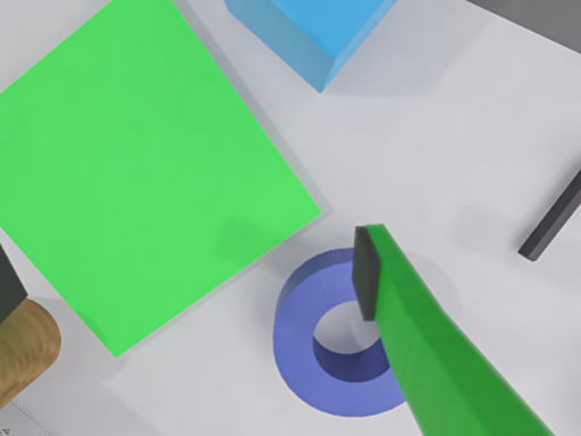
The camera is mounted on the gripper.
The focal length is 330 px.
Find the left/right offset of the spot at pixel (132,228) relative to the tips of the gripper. left: 3.4 centimetres
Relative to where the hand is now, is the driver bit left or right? right
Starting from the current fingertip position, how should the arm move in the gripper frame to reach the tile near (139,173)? left: 2.9 centimetres, up: 0.2 centimetres, forward: 5.3 centimetres
